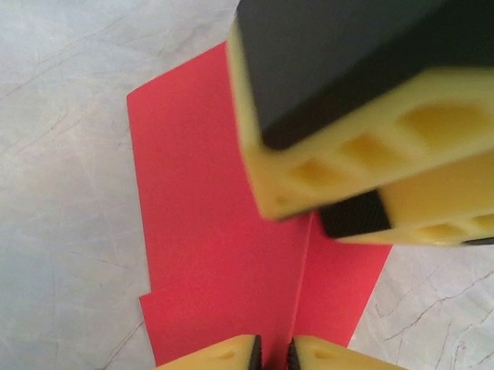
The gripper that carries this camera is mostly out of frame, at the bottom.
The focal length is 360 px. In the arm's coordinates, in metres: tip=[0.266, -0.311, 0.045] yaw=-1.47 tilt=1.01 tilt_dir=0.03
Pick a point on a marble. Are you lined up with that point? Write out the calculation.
Marble: pixel (473, 317)
Where the gripper would land if lowered vertically: (274, 354)
Gap right in the picture ≈ 0.078 m
Gap up in the picture ≈ 0.019 m
Picture right, in the arm's axes = (cos(yaw), sin(yaw)) = (cos(-1.47), sin(-1.47)) = (0.101, -0.995)
Picture up, in the arm's axes = (-sin(yaw), cos(yaw)) = (0.995, 0.101)
Move = gap right · picture right + gap up · picture up = 0.078 · (0.101, -0.995) + 0.019 · (0.995, 0.101) = (0.027, -0.076) m
New position = tip + move = (0.266, -0.311) + (0.027, -0.076) = (0.293, -0.387) m
Distance to move = √(0.027² + (-0.076)²) = 0.081 m
Lined up (within 0.02 m)? 0.081 ≥ 0.02, so no
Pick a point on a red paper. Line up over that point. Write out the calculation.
Red paper: pixel (226, 267)
Where the gripper would land if lowered vertically: (274, 354)
Gap right in the picture ≈ -0.015 m
Gap up in the picture ≈ 0.035 m
Picture right, in the arm's axes = (cos(yaw), sin(yaw)) = (cos(-1.47), sin(-1.47)) = (0.101, -0.995)
Picture up, in the arm's axes = (-sin(yaw), cos(yaw)) = (0.995, 0.101)
Move = gap right · picture right + gap up · picture up = -0.015 · (0.101, -0.995) + 0.035 · (0.995, 0.101) = (0.033, 0.018) m
New position = tip + move = (0.266, -0.311) + (0.033, 0.018) = (0.299, -0.293) m
Distance to move = √(0.033² + 0.018²) = 0.038 m
Lined up before the move (within 0.02 m)? 0.038 ≥ 0.02, so no
